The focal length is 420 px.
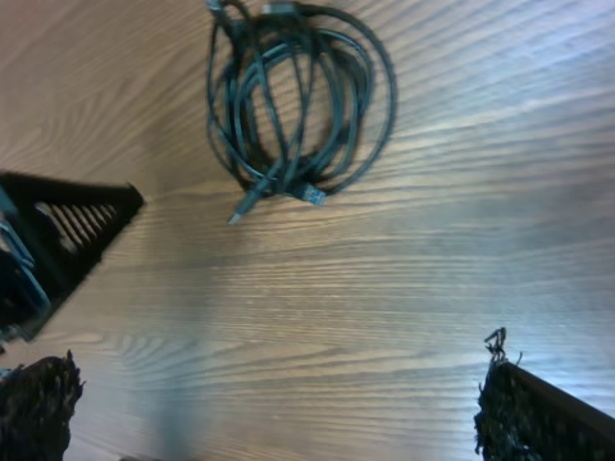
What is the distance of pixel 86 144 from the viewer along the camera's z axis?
46.1 centimetres

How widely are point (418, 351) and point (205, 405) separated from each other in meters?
0.274

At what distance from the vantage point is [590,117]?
0.235 meters

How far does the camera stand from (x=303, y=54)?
0.307 m

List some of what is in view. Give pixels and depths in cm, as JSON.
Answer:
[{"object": "coil", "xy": [381, 109], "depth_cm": 28.9}]

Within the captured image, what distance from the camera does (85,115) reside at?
1.477 feet

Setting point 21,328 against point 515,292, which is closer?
point 21,328

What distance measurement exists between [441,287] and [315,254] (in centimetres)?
10.1

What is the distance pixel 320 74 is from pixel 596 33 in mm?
163

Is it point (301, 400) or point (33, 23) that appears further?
point (33, 23)

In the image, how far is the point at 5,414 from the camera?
2.66 inches

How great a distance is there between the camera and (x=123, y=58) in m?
0.399

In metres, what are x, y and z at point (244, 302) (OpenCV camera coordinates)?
(-0.062, 0.070, 0.400)

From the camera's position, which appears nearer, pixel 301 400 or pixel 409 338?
pixel 409 338

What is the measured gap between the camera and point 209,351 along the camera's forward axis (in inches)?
17.47

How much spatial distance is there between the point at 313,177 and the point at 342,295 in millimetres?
99

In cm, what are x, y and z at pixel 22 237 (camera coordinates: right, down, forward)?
(-13.1, 0.3, 18.3)

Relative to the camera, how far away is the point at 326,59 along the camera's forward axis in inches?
11.78
